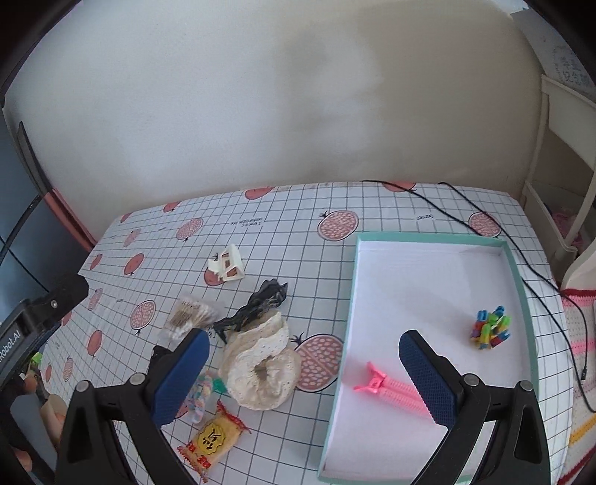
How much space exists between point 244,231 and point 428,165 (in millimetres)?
413

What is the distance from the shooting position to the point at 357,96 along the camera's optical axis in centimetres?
34.6

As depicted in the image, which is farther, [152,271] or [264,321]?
[152,271]

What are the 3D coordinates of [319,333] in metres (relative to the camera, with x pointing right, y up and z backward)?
(0.020, -0.082, -0.258)

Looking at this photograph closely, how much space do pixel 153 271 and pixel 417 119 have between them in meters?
0.622

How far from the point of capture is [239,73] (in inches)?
13.37

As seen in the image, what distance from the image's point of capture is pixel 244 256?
365 millimetres

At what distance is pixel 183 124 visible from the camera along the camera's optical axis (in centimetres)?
45.7

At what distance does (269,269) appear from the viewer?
0.336 meters

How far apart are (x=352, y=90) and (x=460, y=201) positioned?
28.9 centimetres

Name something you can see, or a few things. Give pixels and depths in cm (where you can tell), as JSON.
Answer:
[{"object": "teal tray", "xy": [522, 299]}, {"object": "black hair clip", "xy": [257, 308], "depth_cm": 26.8}, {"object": "snack packet", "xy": [212, 438], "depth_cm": 17.5}, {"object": "pink comb clip", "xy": [391, 390], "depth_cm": 17.8}, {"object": "cream lace scrunchie", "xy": [261, 369]}]

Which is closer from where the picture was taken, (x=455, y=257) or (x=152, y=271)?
(x=455, y=257)

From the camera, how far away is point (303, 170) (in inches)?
20.33

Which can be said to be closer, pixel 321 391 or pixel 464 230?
pixel 321 391

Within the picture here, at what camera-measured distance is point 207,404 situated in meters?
0.225

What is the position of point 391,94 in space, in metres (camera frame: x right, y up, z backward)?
(0.168, 0.318, -0.321)

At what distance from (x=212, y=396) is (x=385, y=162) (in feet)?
1.736

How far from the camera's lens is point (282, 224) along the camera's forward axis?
1.292 ft
